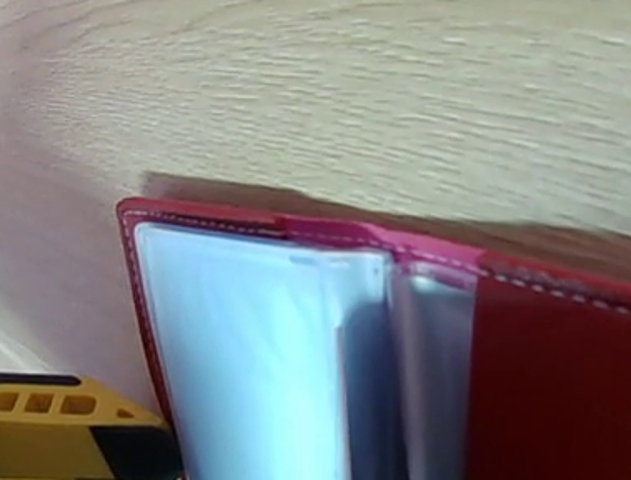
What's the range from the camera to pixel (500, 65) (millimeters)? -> ~89 millimeters
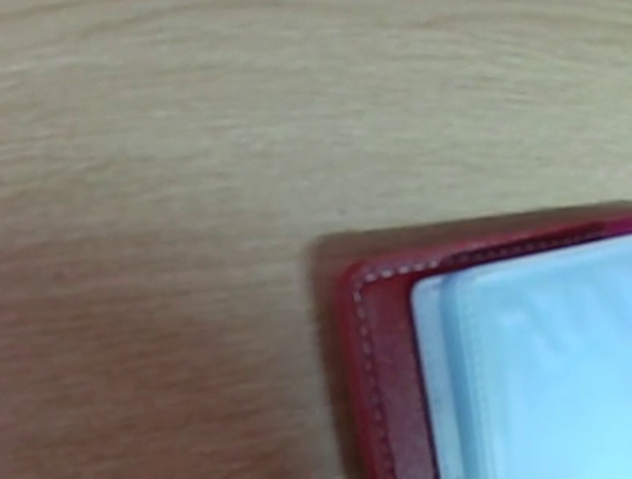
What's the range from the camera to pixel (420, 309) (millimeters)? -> ~107 millimeters
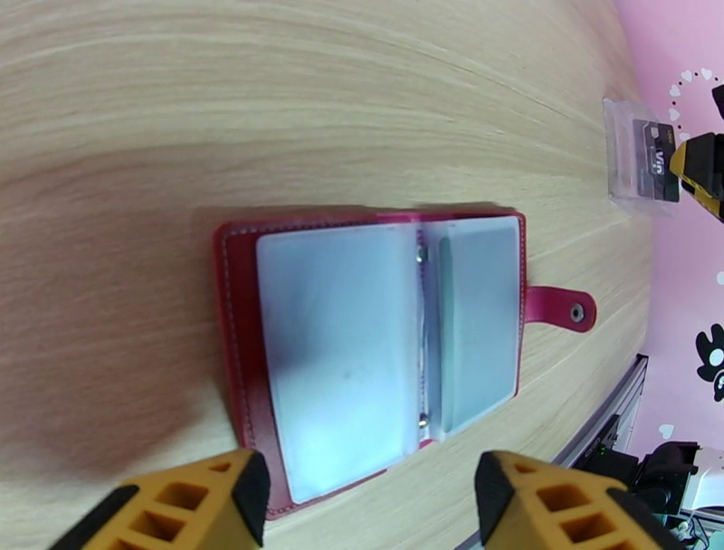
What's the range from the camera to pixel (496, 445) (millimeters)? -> ~209 millimeters
